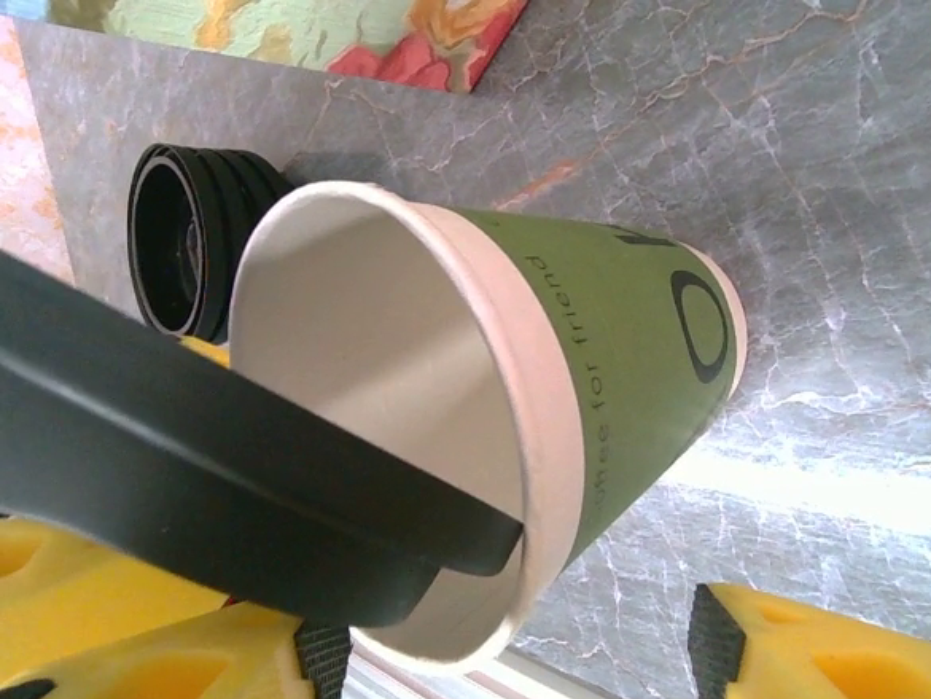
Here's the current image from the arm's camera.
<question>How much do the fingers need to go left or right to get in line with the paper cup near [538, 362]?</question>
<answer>0.3 centimetres to the right.</answer>
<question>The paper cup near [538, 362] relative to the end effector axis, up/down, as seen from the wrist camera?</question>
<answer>3.6 centimetres up.</answer>
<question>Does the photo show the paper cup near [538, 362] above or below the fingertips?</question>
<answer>Above.</answer>
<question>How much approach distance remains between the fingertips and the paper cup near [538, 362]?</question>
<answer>1.1 centimetres.</answer>
